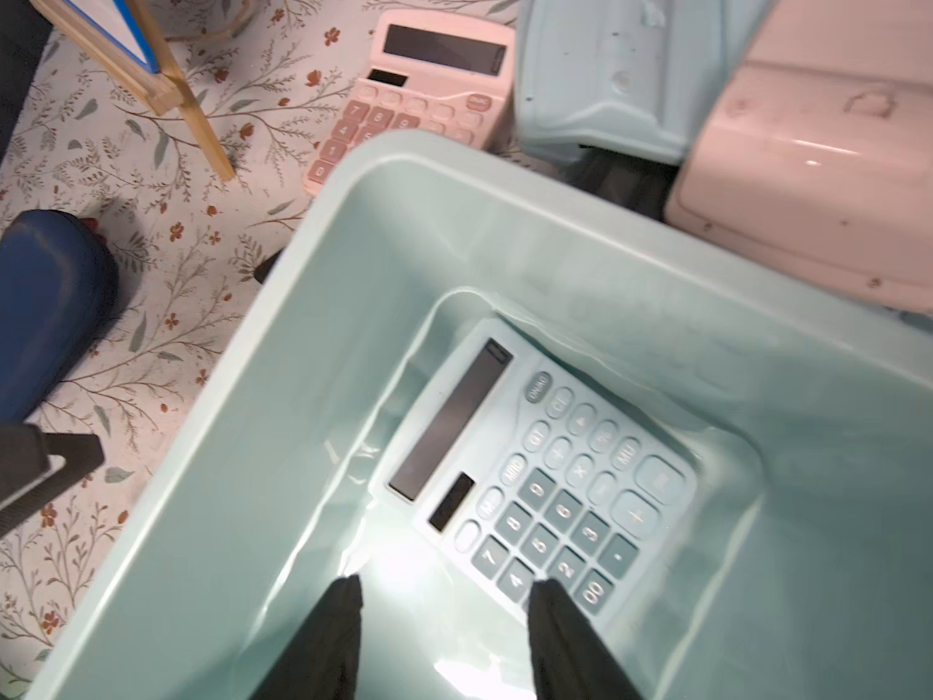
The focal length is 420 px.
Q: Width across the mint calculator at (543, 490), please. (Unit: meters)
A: about 0.15m
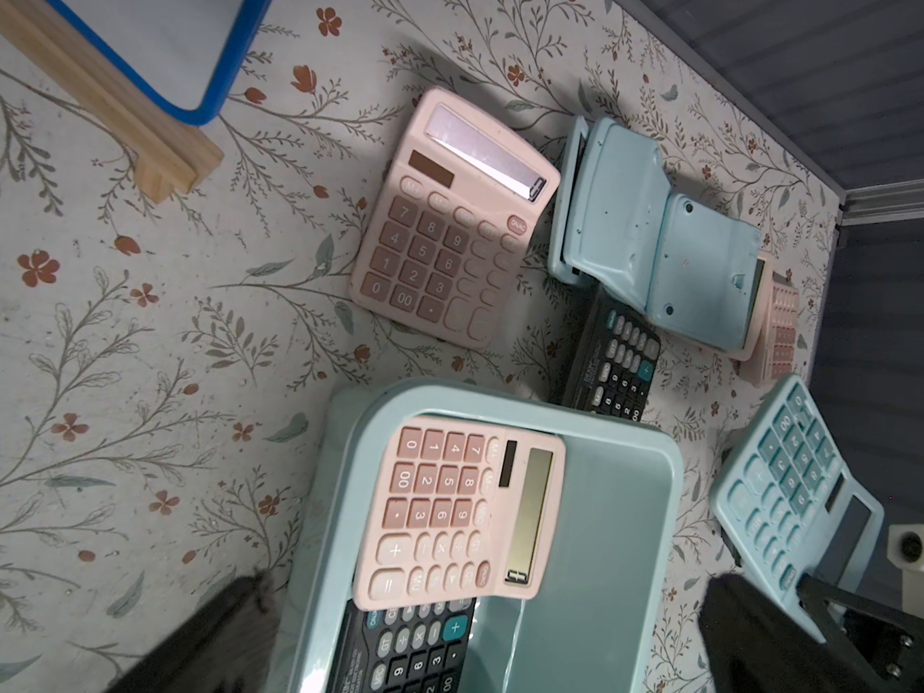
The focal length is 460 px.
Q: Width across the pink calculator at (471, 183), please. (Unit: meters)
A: about 0.12m
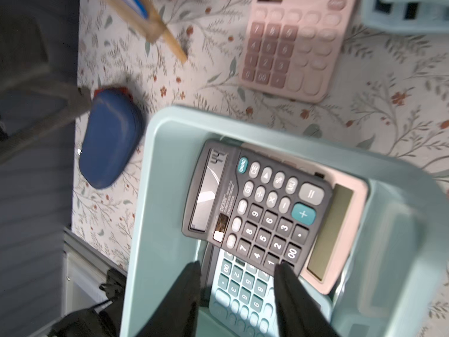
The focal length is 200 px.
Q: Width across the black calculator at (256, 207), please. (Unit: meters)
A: about 0.15m
